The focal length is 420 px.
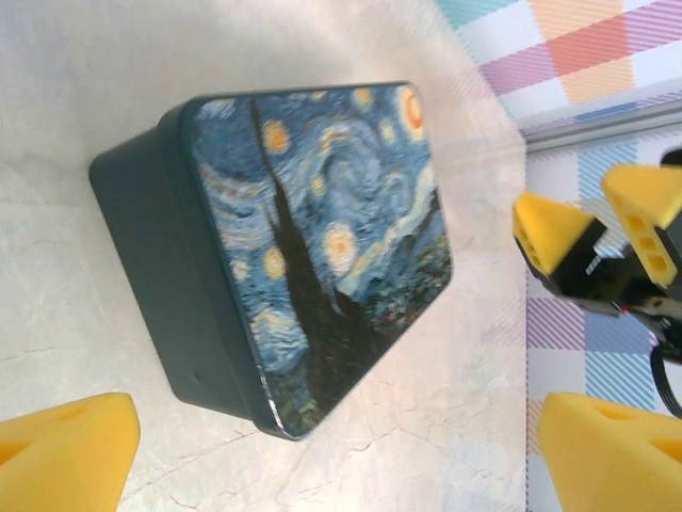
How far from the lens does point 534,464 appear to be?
69.0 centimetres

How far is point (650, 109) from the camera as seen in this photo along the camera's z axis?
675mm

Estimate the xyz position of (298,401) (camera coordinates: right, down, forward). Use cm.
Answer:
(-1.4, 5.5, 15.9)

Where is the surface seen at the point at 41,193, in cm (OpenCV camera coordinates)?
(-11.4, -2.5, 16.1)

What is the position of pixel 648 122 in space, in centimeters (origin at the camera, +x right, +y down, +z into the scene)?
(51.3, -22.1, 67.7)

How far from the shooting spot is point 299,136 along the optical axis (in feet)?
0.548

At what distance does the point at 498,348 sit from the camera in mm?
567

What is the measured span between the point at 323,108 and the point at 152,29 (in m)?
0.099

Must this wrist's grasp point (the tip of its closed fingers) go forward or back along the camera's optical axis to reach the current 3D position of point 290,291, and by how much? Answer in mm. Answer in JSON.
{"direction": "forward", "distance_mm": 66}

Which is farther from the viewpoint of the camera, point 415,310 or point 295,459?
point 295,459

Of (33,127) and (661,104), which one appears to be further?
(661,104)

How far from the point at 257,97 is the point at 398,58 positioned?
0.291 metres

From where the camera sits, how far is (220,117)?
0.137m

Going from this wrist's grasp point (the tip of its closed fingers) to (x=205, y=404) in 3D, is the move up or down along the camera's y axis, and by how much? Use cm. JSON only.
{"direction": "down", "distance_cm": 3.0}

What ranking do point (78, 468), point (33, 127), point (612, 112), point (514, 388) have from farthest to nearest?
point (612, 112) > point (514, 388) > point (33, 127) > point (78, 468)

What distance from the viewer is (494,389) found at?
1.800 feet

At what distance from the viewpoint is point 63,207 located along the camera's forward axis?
0.167 m

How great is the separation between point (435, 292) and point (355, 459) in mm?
144

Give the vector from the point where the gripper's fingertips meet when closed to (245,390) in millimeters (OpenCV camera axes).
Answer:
(-33, 13, 59)

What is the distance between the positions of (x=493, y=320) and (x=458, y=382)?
0.456 ft

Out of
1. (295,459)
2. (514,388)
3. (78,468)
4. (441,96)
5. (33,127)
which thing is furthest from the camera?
(514,388)

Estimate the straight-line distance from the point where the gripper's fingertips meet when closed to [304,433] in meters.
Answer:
0.075

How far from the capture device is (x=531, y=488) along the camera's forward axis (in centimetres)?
68.5

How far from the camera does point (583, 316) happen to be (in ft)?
2.289

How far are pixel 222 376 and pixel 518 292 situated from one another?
0.602m

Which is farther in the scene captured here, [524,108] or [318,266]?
[524,108]

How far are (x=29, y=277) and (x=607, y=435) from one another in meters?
0.185
